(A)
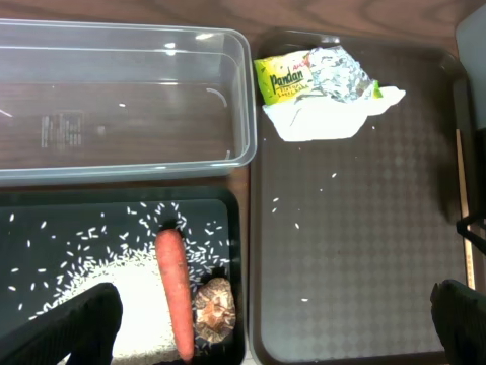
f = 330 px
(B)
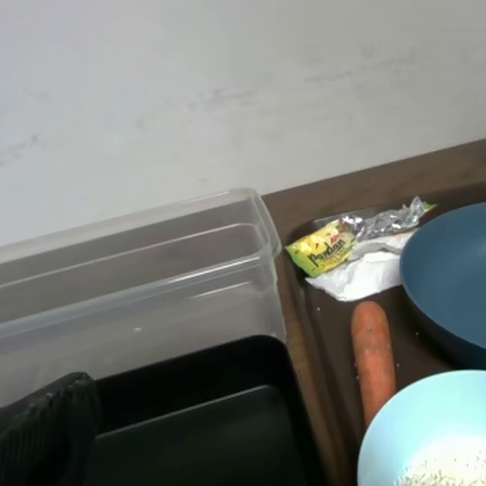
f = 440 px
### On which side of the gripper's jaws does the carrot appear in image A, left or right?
left

